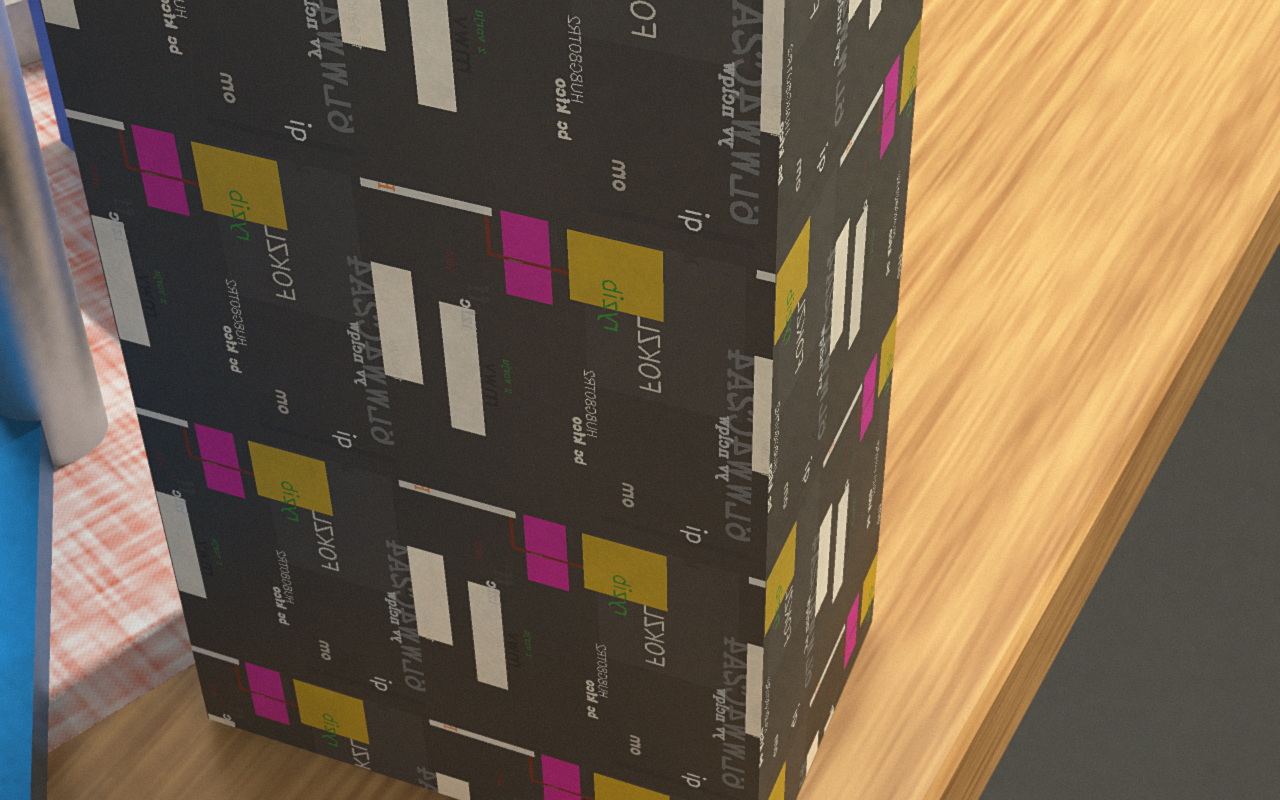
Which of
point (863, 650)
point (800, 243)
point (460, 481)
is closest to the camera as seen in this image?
point (800, 243)

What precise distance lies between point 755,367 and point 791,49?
44 millimetres

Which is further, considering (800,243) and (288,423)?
(288,423)

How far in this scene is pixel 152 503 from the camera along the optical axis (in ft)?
1.314

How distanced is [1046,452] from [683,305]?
16.6cm

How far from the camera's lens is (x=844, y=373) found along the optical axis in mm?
301

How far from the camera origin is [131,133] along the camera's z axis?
27.7 centimetres

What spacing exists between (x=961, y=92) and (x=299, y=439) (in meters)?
0.242

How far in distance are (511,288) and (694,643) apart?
62 mm

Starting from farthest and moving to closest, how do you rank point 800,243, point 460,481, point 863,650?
point 863,650 > point 460,481 > point 800,243

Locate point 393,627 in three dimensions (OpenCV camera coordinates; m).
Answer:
(-0.037, 0.034, 0.324)

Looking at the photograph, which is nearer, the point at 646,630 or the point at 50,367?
the point at 646,630

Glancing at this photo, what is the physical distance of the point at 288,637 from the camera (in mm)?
336

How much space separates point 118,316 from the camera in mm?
302

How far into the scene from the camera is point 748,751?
0.310 m

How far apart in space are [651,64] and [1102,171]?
25.7 cm

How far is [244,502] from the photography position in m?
0.318

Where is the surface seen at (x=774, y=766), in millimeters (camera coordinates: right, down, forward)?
(20, 55, 322)

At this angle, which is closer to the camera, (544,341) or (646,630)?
(544,341)

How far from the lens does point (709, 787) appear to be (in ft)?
1.048

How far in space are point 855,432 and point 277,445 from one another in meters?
0.085

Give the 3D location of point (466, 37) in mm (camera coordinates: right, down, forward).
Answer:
(-20, -41, 245)

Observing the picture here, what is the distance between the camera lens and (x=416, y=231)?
26.8cm
